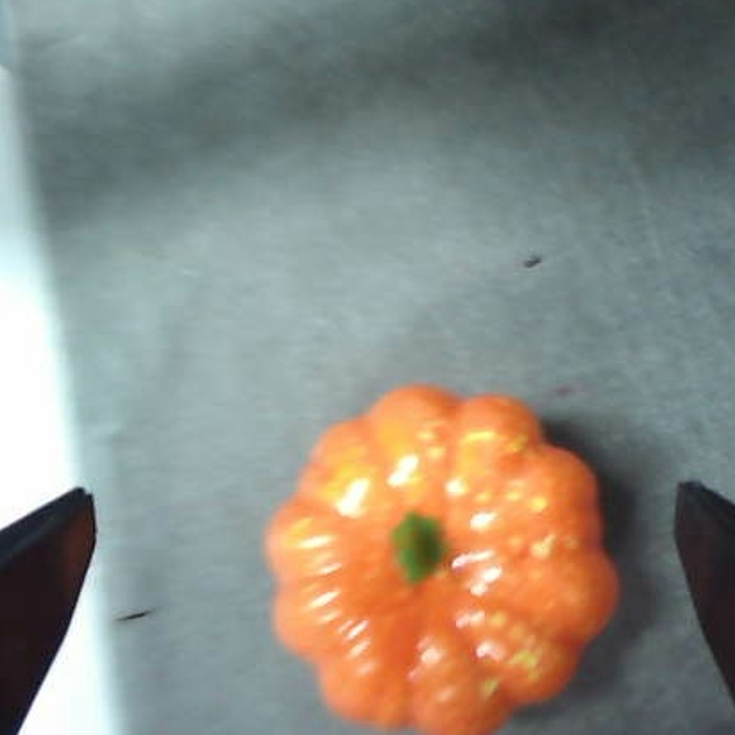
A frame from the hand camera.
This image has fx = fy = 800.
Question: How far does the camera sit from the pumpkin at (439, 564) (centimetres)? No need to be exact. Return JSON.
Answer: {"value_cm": 18}

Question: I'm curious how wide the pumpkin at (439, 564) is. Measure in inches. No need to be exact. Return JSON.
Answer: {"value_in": 3}

